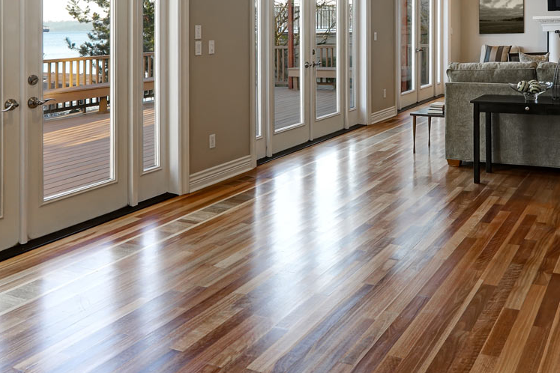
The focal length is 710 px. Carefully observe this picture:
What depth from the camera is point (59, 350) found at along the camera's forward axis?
2.75 meters

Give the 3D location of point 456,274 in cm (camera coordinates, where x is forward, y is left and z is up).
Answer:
(348, -87, -44)

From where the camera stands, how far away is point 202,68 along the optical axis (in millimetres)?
5456

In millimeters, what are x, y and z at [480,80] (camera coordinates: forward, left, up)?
(5860, -1682, 891)

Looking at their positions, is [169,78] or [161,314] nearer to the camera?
[161,314]

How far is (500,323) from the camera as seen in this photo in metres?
2.88

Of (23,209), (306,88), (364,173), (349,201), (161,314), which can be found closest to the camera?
(161,314)

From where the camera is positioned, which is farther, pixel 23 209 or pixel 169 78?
pixel 169 78

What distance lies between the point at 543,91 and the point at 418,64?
556cm

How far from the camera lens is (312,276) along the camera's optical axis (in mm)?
3505

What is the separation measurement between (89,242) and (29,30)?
4.04 ft

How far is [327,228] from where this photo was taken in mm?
4355

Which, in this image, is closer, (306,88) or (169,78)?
(169,78)

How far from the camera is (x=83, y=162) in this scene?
4.55 meters

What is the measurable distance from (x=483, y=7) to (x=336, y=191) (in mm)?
8385

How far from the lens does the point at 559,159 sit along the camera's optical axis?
558 cm

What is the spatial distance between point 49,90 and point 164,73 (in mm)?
1129

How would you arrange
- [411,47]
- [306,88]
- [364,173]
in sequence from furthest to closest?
[411,47] > [306,88] > [364,173]

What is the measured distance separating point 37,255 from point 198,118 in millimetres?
1896

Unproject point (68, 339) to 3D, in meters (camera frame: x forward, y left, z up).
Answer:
(2.85, 0.82, -0.60)

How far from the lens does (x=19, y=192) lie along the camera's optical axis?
4.07m

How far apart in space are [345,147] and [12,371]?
4.99 metres

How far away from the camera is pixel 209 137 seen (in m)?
5.64
